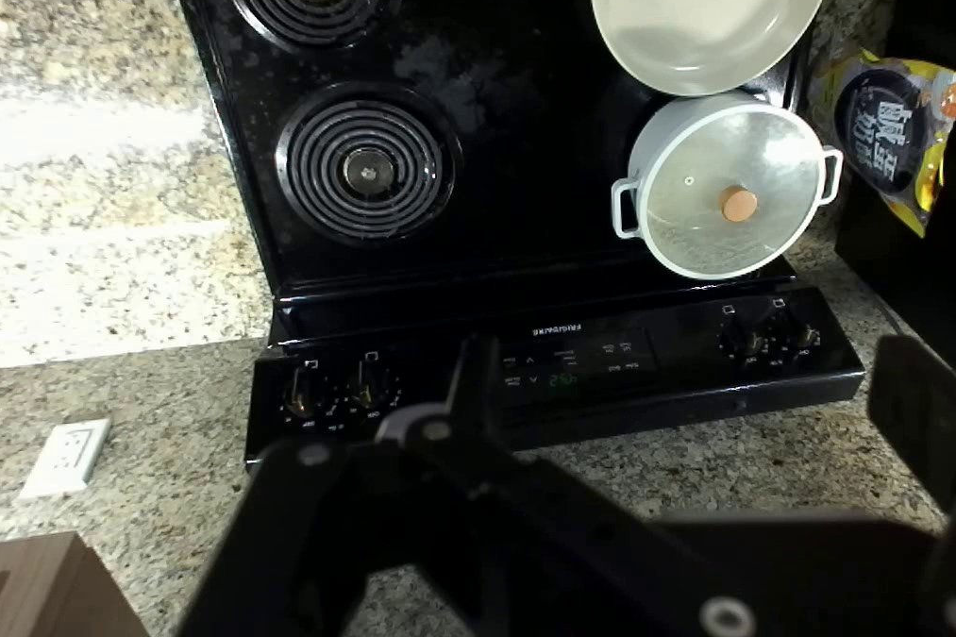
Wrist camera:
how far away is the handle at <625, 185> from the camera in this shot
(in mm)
823 millimeters from the camera.
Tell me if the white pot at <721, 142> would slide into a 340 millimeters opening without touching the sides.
Yes
